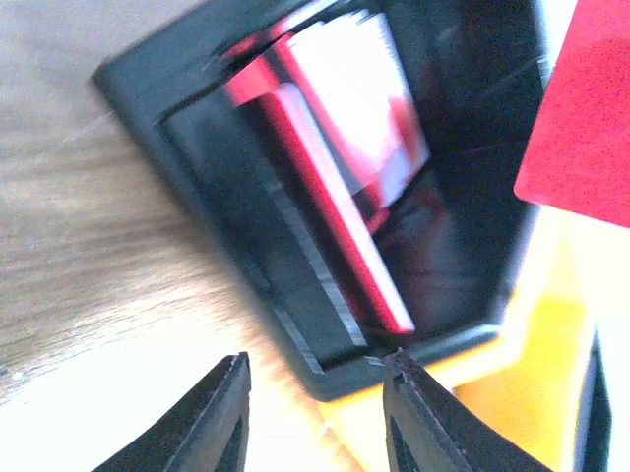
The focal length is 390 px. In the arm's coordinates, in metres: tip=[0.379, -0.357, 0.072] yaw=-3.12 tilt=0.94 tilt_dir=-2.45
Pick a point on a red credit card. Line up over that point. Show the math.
Red credit card: at (576, 162)
Where the gripper would land: (200, 349)
Offset right in the picture ≈ 0.055 m
Offset up in the picture ≈ 0.056 m
Picture right, in the arm's axes = (cos(yaw), sin(yaw)) = (cos(-3.12), sin(-3.12)) = (-1.000, -0.022)
Picture up, in the arm's axes = (-sin(yaw), cos(yaw)) = (0.022, -1.000)
Move = offset right × picture right + offset up × picture up = 0.055 × (-1.000, -0.022) + 0.056 × (0.022, -1.000) = (-0.054, -0.057) m
Target = tip + move = (0.379, -0.357) + (-0.054, -0.057) = (0.325, -0.414) m
Distance to move = √((-0.054)² + (-0.057)²) = 0.079 m
Lined up already (within 0.02 m)? 0.079 ≥ 0.02, so no
